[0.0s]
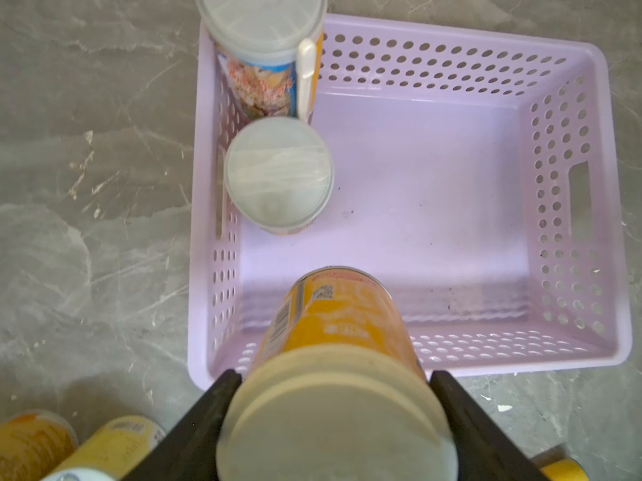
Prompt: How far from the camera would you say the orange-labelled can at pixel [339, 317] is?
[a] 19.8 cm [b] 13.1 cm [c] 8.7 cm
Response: c

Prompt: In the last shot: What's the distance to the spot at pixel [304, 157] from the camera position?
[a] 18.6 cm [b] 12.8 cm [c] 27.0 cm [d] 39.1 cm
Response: a

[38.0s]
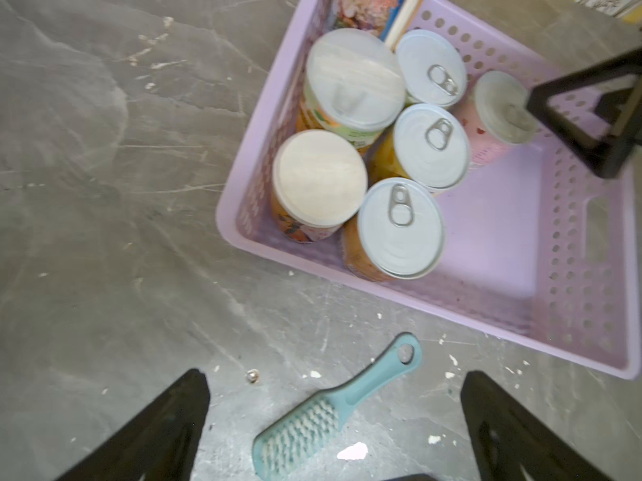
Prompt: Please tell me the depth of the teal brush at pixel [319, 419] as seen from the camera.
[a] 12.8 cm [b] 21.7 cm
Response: b

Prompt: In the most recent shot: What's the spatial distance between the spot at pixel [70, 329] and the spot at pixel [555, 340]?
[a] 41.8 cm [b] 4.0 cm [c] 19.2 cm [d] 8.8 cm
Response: a

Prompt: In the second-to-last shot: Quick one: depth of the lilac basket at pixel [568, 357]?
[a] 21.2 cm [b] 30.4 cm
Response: a

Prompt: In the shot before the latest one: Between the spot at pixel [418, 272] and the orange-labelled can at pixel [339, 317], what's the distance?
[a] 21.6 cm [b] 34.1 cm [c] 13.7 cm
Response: a

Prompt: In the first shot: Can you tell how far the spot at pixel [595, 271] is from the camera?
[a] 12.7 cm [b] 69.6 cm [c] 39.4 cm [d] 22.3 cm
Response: d

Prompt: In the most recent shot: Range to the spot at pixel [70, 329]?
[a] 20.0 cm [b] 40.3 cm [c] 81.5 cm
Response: a

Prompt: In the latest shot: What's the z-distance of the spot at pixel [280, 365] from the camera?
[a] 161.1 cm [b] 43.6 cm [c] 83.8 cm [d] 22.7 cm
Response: d

